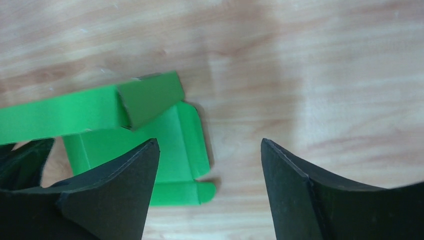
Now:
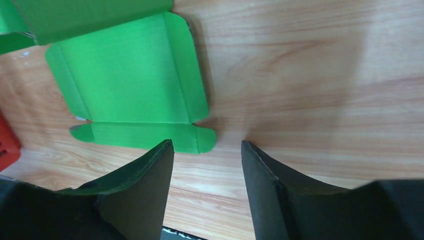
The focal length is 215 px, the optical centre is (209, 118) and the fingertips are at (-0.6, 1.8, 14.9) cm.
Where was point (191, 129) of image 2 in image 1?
[193, 183]
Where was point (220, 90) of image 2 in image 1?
[218, 153]
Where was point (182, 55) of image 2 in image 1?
[188, 128]
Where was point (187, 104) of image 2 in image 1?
[191, 164]
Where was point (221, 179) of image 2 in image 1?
[218, 226]
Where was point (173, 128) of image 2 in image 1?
[179, 185]
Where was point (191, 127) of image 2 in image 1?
[195, 183]
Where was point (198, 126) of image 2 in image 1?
[199, 181]
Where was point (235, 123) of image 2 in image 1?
[230, 176]
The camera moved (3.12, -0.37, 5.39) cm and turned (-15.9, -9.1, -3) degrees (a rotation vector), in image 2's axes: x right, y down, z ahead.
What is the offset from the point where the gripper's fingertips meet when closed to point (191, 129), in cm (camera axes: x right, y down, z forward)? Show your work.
Match in image 1: (193, 183)
Lens distortion: small
Without the rotation = (193, 183) rotated by (15.9, 9.1, 3) degrees = (226, 121)
Disparity in x = 226 − 191 = 35 px
Pixels from centre = 226 − 209 = 17 px
Depth = (focal length × move right − pixels from centre × move ahead) / disparity = (215 × 3.12 − 17 × 5.39) / 35 = (670.8 − 91.63) / 35 = 579.17 / 35 = 16.5 cm
Right of the camera = (x − centre x) × depth / focal length = (191 − 209) × 16.5 / 215 = -1.4 cm
Down from the camera = (y − centre y) × depth / focal length = (129 − 118) × 16.5 / 215 = 0.8 cm
From the fingertips = (right, down, depth) − fingertips = (-1.4, 0.8, 16.5) − (-0.6, 1.8, 14.9) = (-0.8, -1.0, 1.6) cm
Would the fingertips close on that exact spot? no
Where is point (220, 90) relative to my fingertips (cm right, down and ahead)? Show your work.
Match in image 1: (218, 153)
Lens distortion: small
Without the rotation = (218, 153) rotated by (15.9, 9.1, 3) degrees = (252, 94)
Disparity in x = 252 − 220 = 32 px
Pixels from centre = 252 − 209 = 43 px
Depth = (focal length × move right − pixels from centre × move ahead) / disparity = (215 × 3.12 − 43 × 5.39) / 32 = (670.8 − 231.77) / 32 = 439.03 / 32 = 13.7 cm
Right of the camera = (x − centre x) × depth / focal length = (220 − 209) × 13.7 / 215 = 0.7 cm
Down from the camera = (y − centre y) × depth / focal length = (90 − 118) × 13.7 / 215 = -1.8 cm
From the fingertips = (right, down, depth) − fingertips = (0.7, -1.8, 13.7) − (-0.6, 1.8, 14.9) = (1.3, -3.6, -1.2) cm
Would the fingertips close on that exact spot? no
